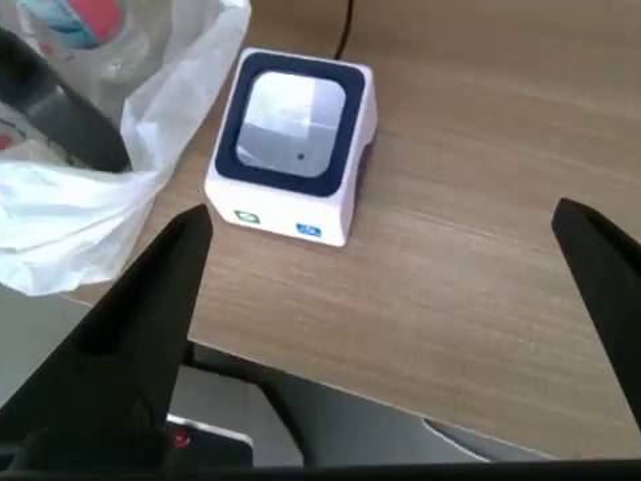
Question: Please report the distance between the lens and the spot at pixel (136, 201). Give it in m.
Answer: 0.314 m

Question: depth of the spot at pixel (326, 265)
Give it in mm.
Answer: 324 mm

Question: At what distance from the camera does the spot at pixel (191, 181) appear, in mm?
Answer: 354 mm

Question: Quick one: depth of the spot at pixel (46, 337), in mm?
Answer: 1118 mm

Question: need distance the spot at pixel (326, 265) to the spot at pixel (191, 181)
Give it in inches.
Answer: 5.1 in

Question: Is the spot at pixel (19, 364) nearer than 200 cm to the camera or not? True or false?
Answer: true

